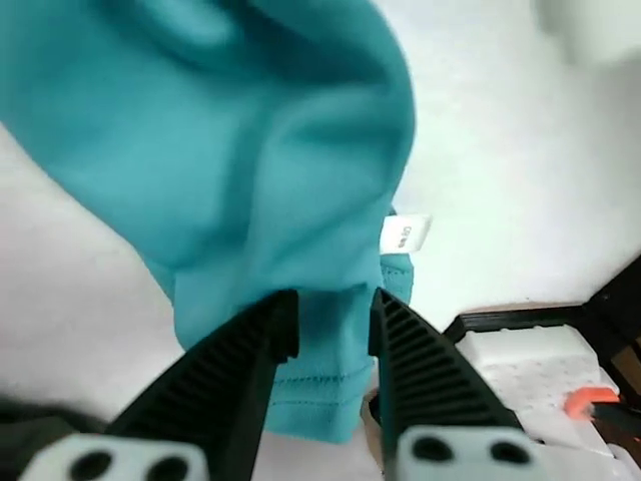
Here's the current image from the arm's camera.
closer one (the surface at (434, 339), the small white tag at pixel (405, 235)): surface at (434, 339)
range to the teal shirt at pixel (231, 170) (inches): 5
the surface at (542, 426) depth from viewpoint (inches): 8
